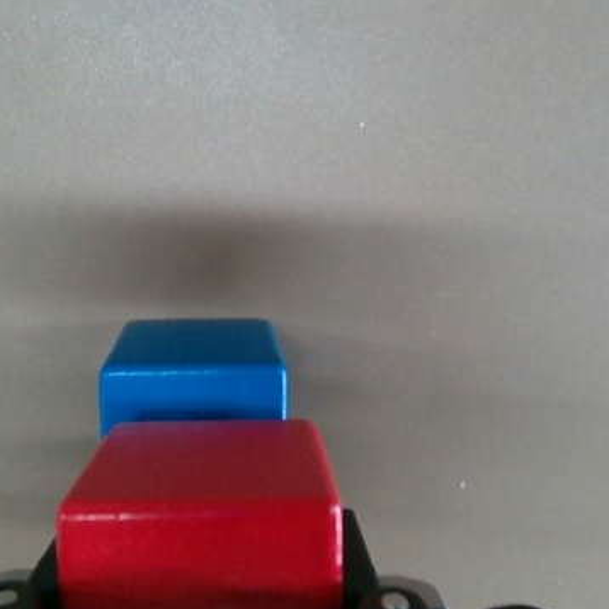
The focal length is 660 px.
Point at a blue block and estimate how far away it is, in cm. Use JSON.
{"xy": [193, 375], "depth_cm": 17.1}
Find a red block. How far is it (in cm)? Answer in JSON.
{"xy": [199, 523], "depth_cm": 11.9}
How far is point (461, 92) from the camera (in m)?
0.207
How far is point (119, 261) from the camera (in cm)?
21.1
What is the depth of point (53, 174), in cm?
20.4
